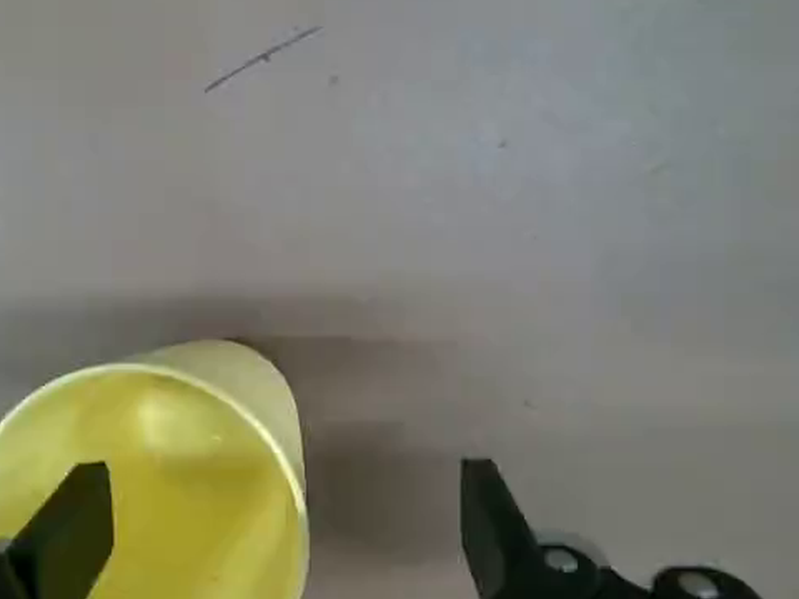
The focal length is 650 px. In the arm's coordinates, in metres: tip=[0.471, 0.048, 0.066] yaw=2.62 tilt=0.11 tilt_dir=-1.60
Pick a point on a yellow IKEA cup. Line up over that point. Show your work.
Yellow IKEA cup: at (193, 423)
Where the gripper would land: (291, 468)
Offset right in the image ≈ -0.040 m
Offset up in the image ≈ -0.005 m (measured parallel to the ground, though from here the point appears above the landing spot)
Image right, in the arm's axes = (cos(yaw), sin(yaw)) = (cos(2.62), sin(2.62)) = (-0.867, 0.498)
Image up, in the arm's axes = (-sin(yaw), cos(yaw)) = (-0.498, -0.867)
Move = offset right × image right + offset up × image up = -0.040 × (-0.867, 0.498) + (-0.005) × (-0.498, -0.867) = (0.037, -0.016) m
Goal = tip + move = (0.471, 0.048) + (0.037, -0.016) = (0.508, 0.032) m
Length of the move = √(0.037² + (-0.016)²) = 0.040 m
Lined up before the move (within 0.02 m)? 0.040 ≥ 0.02, so no
